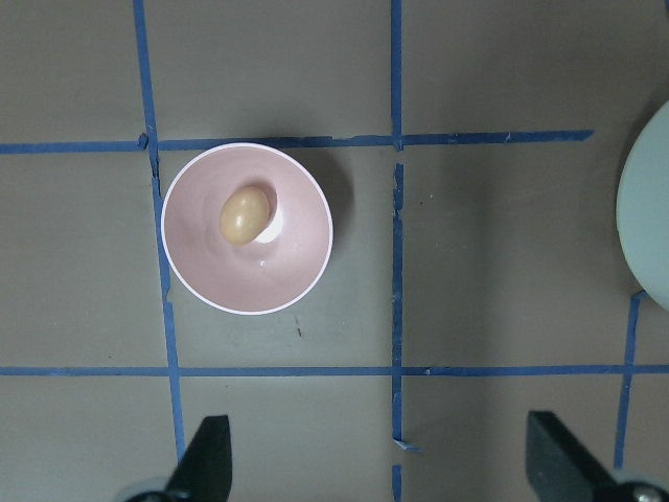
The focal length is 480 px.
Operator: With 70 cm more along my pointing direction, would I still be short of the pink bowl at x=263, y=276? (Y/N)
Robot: N
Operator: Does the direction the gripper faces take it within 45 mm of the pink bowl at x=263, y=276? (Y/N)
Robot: N
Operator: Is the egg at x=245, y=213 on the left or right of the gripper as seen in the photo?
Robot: Left
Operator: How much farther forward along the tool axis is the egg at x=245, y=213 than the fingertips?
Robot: ~29.7 cm
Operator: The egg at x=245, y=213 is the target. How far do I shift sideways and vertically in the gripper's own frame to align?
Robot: 9.8 cm to the left; 6.2 cm up
